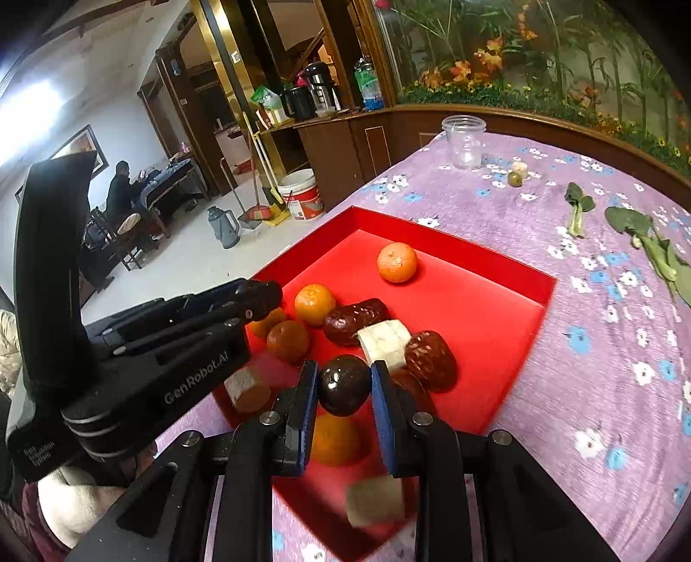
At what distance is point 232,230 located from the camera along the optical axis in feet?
6.523

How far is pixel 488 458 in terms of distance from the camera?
0.193ft

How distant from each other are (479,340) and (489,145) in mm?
493

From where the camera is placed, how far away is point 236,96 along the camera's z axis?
1.548 metres

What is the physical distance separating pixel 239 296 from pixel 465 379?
15.7cm

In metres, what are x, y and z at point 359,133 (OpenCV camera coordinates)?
(0.101, -0.906, 1.254)

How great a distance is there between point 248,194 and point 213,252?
41.80 inches

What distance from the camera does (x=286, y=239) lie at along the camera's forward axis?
1.860 m

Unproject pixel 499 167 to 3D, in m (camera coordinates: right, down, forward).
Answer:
(0.280, -0.232, 0.367)

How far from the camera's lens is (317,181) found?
170.0 cm

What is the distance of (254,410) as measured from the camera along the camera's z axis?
0.572ft

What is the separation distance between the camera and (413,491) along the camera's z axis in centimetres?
12.2

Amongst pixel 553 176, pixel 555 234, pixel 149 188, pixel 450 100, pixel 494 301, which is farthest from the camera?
pixel 149 188

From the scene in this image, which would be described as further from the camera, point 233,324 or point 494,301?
point 494,301

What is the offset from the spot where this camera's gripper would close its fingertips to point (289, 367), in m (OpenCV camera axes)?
(-0.044, 0.020, 0.079)

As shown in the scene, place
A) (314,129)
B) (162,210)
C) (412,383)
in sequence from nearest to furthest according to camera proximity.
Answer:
(412,383)
(314,129)
(162,210)

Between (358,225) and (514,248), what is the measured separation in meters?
0.185

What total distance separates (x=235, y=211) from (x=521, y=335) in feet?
9.411

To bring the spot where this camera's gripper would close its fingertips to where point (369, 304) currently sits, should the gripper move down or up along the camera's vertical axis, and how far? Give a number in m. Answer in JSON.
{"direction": "up", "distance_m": 0.032}

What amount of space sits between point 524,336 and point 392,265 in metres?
0.128

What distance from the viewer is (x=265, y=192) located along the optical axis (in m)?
2.126

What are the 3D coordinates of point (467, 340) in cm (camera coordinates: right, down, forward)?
(9.6, 3.2, 18.5)

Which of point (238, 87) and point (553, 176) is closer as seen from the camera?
point (553, 176)

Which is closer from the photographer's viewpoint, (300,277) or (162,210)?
(300,277)

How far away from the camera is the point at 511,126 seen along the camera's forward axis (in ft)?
2.657

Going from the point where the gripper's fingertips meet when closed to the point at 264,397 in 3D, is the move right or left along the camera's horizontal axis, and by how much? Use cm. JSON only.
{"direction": "left", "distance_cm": 5.7}

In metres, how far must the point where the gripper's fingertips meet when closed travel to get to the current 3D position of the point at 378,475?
0.076
